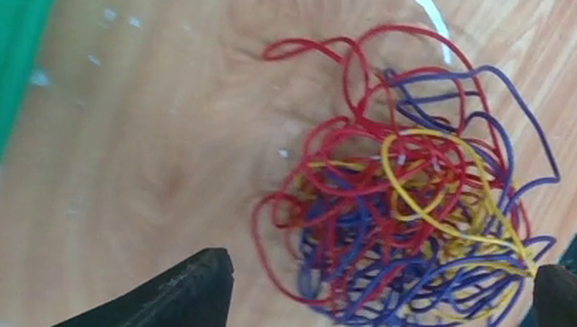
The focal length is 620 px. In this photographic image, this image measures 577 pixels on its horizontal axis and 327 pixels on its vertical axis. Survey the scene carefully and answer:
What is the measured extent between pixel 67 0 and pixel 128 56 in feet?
0.077

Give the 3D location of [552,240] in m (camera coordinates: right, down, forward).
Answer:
(0.119, 0.035, 0.261)

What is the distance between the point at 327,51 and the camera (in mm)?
218

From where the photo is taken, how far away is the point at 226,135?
0.741 ft

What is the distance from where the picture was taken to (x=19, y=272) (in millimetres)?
234

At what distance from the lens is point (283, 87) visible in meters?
0.222

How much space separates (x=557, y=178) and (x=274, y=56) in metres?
0.132

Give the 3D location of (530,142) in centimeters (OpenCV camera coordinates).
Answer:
(10.1, -0.9, 24.3)

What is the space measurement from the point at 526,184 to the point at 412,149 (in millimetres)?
70

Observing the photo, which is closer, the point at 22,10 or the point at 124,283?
the point at 22,10

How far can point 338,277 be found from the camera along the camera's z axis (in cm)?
22.4

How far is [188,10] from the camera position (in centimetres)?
20.9

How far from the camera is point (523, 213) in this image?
25.3 centimetres

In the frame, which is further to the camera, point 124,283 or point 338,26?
point 124,283

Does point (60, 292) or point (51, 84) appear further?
point (60, 292)

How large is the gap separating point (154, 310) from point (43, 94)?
5.07 inches

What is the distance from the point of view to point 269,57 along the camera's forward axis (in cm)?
21.7
